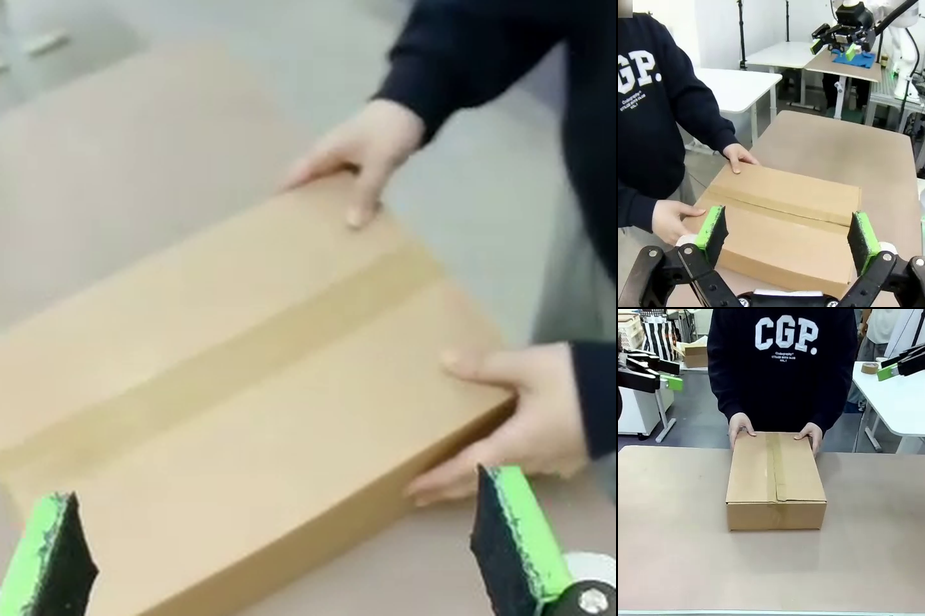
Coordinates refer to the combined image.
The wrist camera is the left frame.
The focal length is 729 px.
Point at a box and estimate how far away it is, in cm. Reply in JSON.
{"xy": [220, 406], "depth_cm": 47.7}
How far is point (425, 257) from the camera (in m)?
0.53
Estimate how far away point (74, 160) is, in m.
0.80
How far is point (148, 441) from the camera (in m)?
0.47
